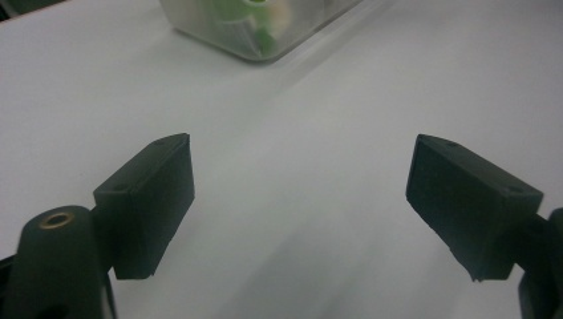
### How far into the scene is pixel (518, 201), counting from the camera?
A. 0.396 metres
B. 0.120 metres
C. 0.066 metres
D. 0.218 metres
C. 0.066 metres

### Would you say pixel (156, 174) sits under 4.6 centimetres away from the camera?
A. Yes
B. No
B. No

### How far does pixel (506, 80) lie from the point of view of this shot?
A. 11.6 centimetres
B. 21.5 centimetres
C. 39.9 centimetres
B. 21.5 centimetres

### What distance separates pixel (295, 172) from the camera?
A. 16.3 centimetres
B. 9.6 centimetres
A. 16.3 centimetres

